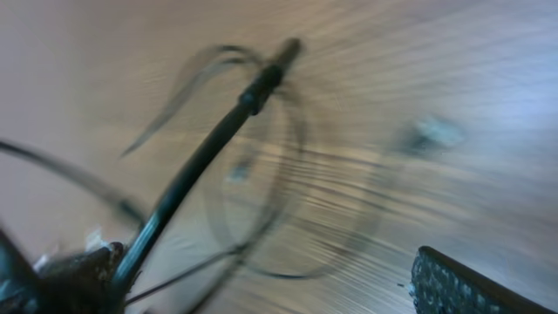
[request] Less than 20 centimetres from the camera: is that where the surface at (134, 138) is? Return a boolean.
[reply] False
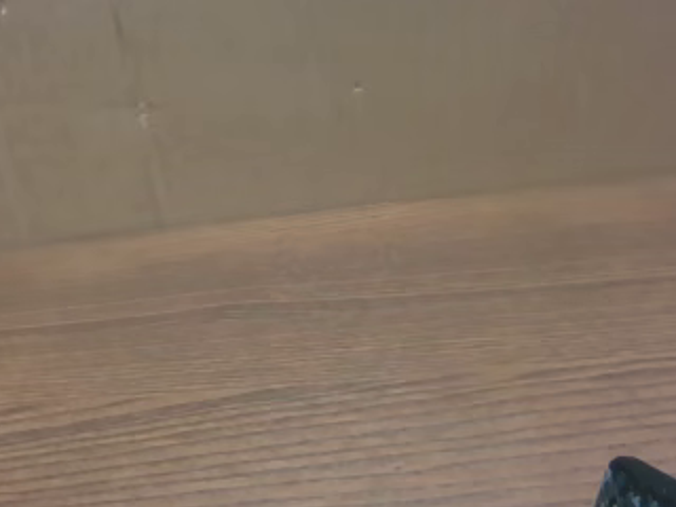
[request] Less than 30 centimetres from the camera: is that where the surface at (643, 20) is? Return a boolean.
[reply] False
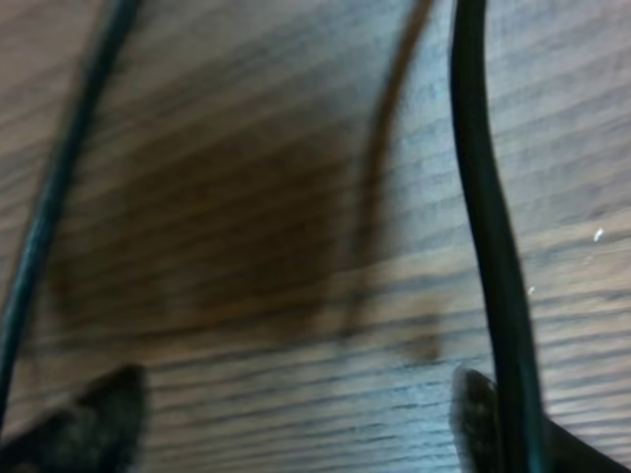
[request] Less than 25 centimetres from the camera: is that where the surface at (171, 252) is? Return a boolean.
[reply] True
